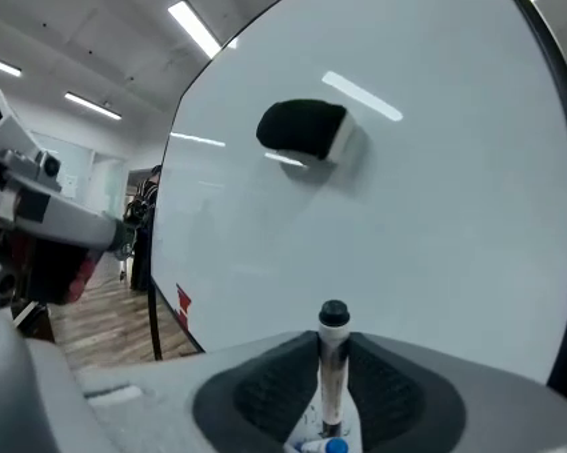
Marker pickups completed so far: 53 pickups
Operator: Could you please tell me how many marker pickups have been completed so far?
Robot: So far, 53 pickups have been completed.
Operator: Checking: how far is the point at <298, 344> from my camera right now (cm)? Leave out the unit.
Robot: 9.3
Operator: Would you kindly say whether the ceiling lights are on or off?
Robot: The ceiling lights are on.
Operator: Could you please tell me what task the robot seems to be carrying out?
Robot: The robot seems to be handling a marker in front of a whiteboard, perhaps to write on it or put the marker away.
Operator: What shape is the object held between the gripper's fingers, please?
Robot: It is a slim cylinder.
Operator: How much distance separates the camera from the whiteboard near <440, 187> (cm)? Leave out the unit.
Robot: 11.8
